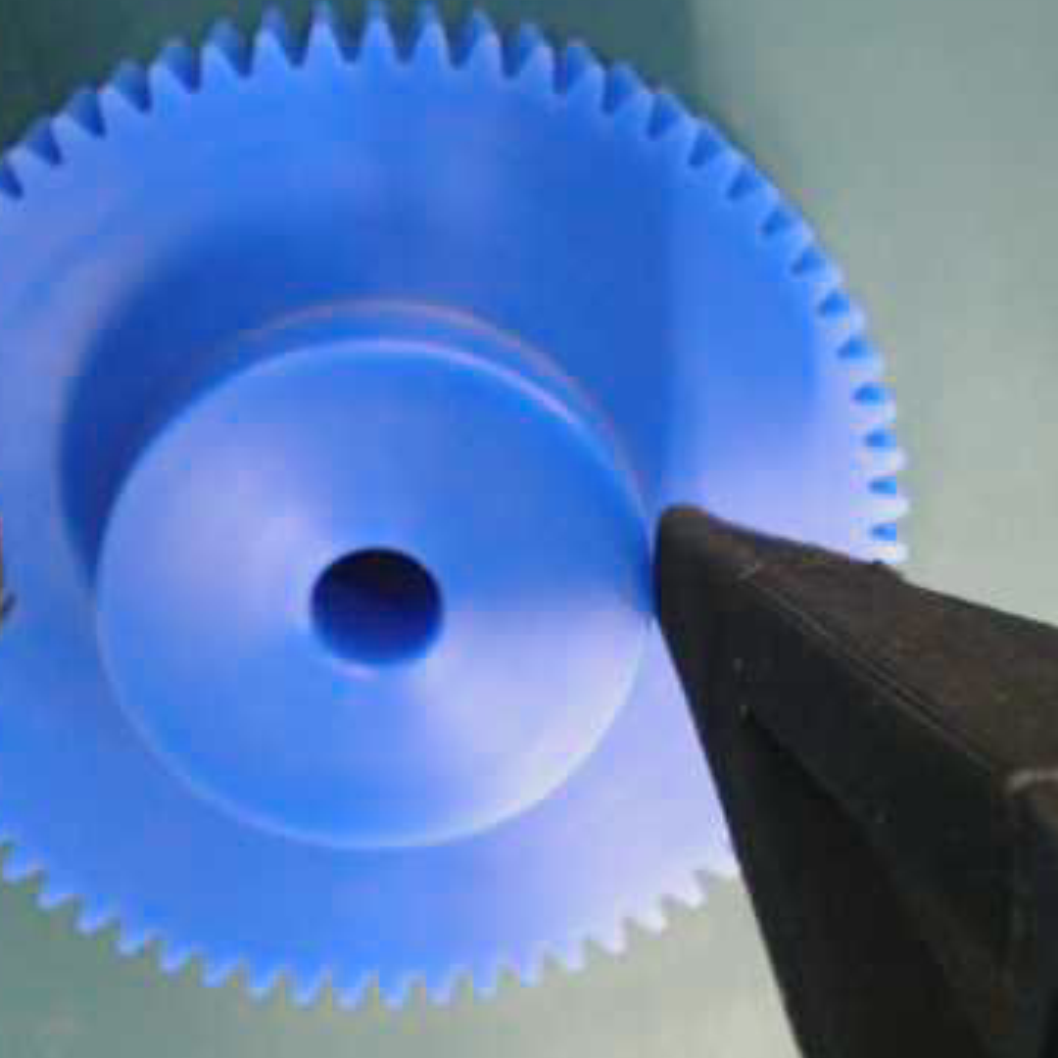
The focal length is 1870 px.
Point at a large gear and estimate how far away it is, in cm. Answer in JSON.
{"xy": [324, 354], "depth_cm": 16.0}
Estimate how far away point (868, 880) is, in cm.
13.2
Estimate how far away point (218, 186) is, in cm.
16.2
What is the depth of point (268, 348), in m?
0.16
